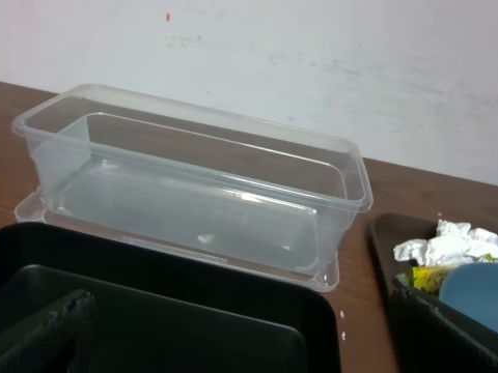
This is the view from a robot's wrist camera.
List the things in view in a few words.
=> Clear container, lid, black tray, dark tray, foil, wrapper, blue object, gripper fingers, wall.
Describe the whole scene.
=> A clear, empty plastic container sits on its lid on a brown wooden surface, in front of a pale wall with a few reddish marks. A black tray is in the foreground, and on the right a dark tray holds crumpled foil, a yellow and green wrapper and a rounded blue object. Dark gripper fingers show at the lower left and lower right edges.
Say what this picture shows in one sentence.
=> A clear plastic container stands on a brown surface behind an empty black tray, with a second dark tray of foil, a wrapper and a blue object to the right.
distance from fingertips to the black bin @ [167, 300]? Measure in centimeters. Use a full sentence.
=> The black bin @ [167, 300] lies roughly 20.7 centimeters from the fingertips.
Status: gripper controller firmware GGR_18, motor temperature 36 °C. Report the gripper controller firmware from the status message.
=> The gripper controller firmware is GGR_18.
